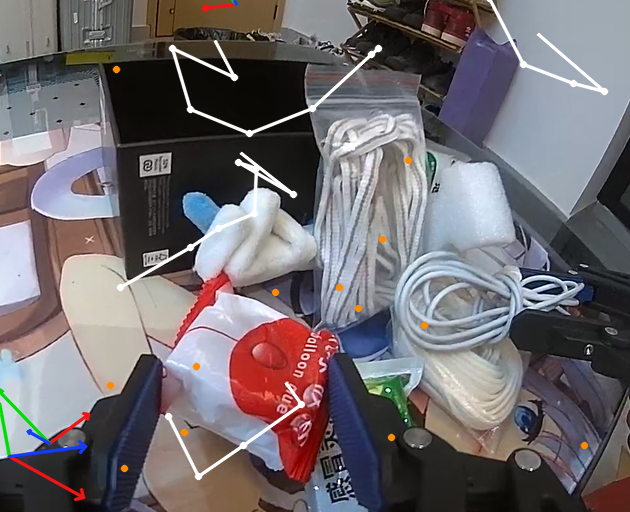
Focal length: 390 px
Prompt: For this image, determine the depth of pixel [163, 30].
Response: 77.8 in

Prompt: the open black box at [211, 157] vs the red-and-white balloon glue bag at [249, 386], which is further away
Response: The open black box

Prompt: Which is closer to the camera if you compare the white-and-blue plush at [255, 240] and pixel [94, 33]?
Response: The white-and-blue plush at [255, 240]

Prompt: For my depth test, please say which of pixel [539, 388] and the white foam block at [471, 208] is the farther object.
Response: Pixel [539, 388]

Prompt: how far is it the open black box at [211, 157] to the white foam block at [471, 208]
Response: 4.4 in

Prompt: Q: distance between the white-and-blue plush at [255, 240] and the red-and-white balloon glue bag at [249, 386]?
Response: 2.3 in

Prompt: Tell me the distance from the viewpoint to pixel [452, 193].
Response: 6.5 in

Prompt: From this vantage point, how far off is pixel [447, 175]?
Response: 6.6 in

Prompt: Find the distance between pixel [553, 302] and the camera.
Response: 6.3 in

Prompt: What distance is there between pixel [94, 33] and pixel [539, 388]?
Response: 75.9 in

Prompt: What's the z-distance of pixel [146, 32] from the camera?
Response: 75.0 in

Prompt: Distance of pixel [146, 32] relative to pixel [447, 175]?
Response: 95.0 in

